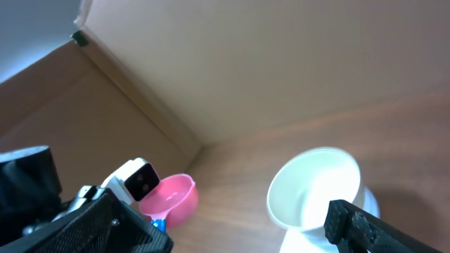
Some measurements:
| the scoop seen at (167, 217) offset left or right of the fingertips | left by 0.062 meters |
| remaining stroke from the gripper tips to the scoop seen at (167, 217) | 0.115 meters |
